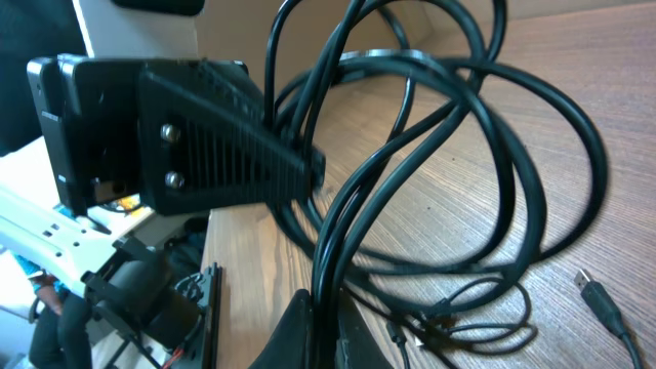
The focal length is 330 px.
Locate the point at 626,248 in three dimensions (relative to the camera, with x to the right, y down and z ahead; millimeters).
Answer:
(217, 46, 236)

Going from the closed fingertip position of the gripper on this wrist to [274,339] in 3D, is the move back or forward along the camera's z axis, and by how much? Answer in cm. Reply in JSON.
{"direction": "back", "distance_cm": 3.0}

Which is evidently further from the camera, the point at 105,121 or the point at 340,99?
the point at 340,99

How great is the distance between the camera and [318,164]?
123mm

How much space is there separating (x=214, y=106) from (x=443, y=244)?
0.283 metres

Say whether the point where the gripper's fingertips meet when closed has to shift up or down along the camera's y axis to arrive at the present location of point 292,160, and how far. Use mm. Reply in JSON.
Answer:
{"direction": "up", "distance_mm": 43}

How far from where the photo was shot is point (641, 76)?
34.8 cm

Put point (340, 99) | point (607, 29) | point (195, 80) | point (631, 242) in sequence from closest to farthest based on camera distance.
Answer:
point (195, 80)
point (631, 242)
point (607, 29)
point (340, 99)

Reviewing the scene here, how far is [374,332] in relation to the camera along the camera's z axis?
30.8 cm

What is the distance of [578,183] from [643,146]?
0.060 metres

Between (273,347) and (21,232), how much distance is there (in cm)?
41.9

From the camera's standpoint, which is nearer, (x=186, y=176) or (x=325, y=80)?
(x=325, y=80)

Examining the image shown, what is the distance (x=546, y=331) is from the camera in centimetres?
22.7

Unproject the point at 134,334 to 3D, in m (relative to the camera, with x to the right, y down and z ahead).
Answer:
(-0.217, 0.173, 0.377)

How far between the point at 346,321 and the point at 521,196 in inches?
12.29

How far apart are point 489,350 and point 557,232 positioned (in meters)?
0.116

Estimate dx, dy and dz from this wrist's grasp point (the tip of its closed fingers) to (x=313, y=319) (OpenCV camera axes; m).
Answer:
(-0.003, 0.000, -0.009)

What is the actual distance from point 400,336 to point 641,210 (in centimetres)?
21.1

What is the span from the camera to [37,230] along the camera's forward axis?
1.153ft

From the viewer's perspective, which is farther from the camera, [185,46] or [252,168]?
[185,46]

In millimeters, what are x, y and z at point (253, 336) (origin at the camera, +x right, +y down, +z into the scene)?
(-87, 187, 406)

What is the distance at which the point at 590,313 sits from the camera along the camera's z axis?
220 millimetres

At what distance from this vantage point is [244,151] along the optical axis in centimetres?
12.4

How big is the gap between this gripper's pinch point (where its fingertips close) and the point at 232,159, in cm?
6.6

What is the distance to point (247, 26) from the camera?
2.677 ft

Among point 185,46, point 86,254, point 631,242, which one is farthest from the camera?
point 86,254

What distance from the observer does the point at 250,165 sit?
12.6cm
